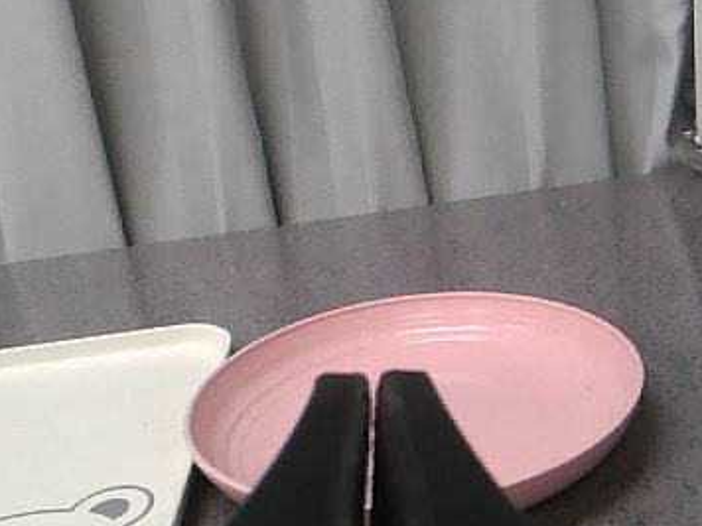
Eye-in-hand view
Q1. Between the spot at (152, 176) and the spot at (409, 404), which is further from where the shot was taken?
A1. the spot at (152, 176)

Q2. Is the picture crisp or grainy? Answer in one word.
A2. Grainy

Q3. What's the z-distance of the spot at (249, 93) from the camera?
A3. roughly 794 mm

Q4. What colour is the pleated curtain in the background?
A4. The curtain is grey.

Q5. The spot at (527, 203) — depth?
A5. roughly 776 mm

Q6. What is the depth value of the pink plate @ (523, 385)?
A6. roughly 453 mm

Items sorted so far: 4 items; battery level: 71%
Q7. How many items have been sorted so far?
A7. 4 items

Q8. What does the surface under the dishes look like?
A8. It is a dark, speckled tabletop or counter.

